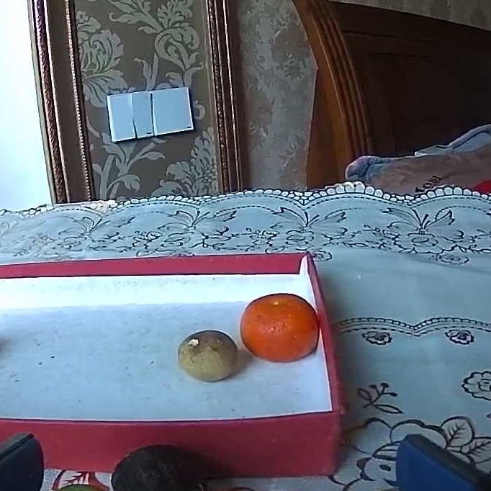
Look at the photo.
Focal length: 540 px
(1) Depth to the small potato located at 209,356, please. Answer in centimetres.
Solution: 27.6 cm
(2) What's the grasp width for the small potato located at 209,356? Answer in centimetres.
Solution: 3.1 cm
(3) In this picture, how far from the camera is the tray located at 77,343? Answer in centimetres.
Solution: 34.0 cm
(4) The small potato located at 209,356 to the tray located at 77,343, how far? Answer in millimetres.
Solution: 107 mm
